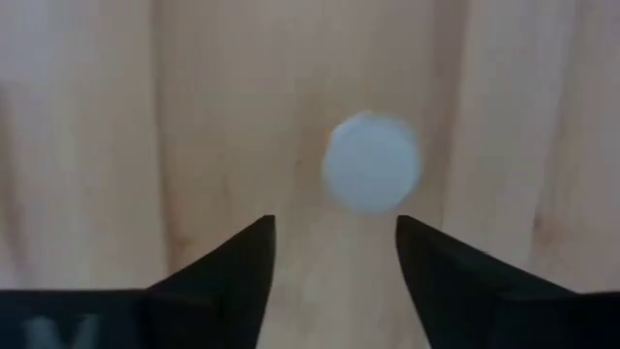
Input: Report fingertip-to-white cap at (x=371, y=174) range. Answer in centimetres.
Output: Distance from the claw tips to the white cap at (x=371, y=174) is estimated at 2.4cm.
